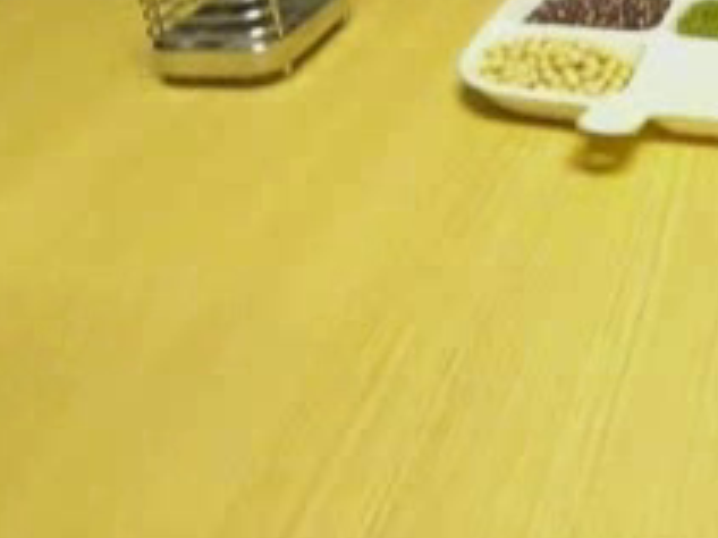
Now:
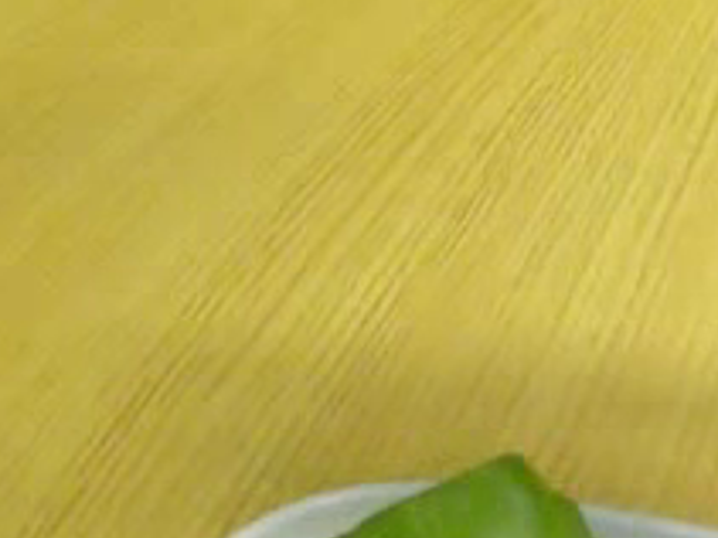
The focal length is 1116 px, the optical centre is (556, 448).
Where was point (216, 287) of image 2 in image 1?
[230, 515]
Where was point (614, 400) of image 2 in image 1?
out of view
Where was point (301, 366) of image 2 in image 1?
out of view
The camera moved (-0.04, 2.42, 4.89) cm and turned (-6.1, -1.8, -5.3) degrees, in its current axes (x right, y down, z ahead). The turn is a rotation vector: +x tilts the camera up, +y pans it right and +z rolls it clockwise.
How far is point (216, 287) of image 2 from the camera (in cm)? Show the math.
In image 1: (230, 515)
Lens distortion: too large to triangulate
Estimated depth ~ 24.7 cm
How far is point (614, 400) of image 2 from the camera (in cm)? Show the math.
In image 1: out of view, so can't triangulate
Estimated depth ~ 22.3 cm
